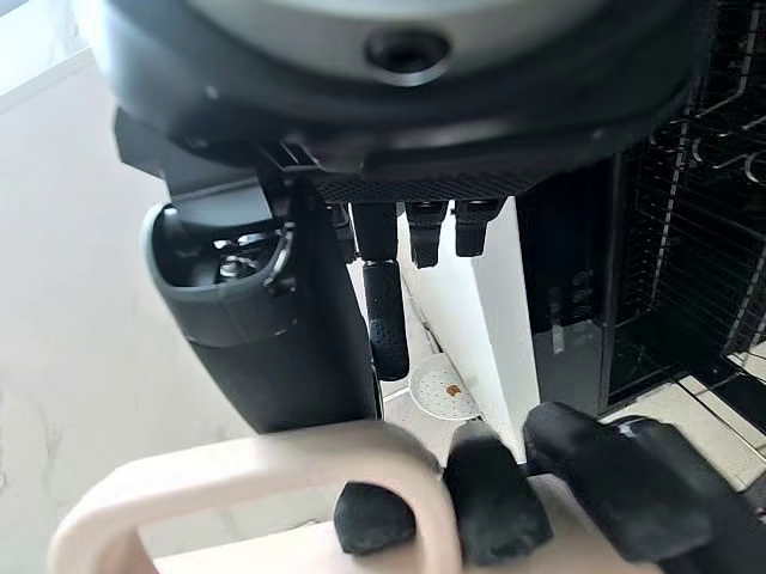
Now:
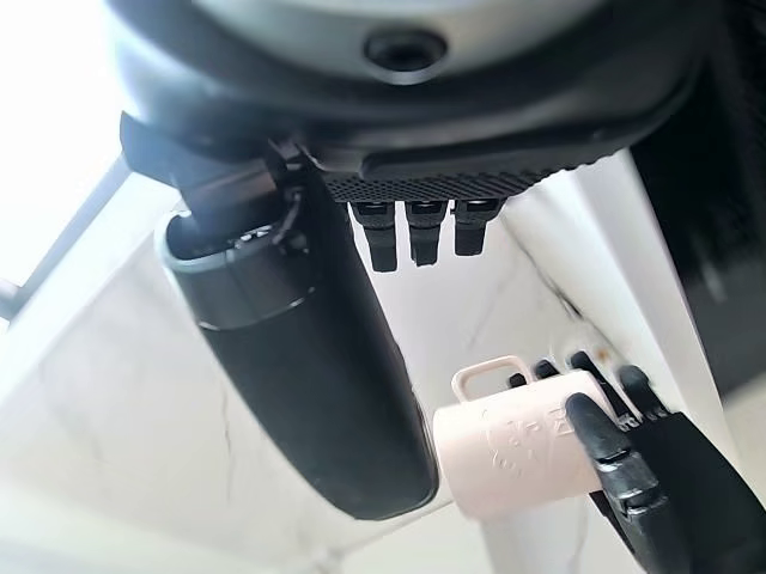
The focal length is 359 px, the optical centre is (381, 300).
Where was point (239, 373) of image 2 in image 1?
on the gripper
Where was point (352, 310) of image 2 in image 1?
on the gripper
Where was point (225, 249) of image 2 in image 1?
moved
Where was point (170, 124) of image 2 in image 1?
on the gripper
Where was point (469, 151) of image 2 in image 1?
on the gripper
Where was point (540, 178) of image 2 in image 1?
on the gripper
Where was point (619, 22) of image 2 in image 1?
on the gripper
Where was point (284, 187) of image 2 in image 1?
on the gripper
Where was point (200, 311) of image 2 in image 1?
on the gripper
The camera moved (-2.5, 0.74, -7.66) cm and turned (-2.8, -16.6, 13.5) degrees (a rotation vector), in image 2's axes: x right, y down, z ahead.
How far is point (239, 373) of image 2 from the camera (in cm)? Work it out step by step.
Match in image 1: it moves with the camera, so can't triangulate
Depth ≈ 7.4 cm
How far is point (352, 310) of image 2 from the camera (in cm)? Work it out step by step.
Match in image 1: it moves with the camera, so can't triangulate
Depth ≈ 7.2 cm
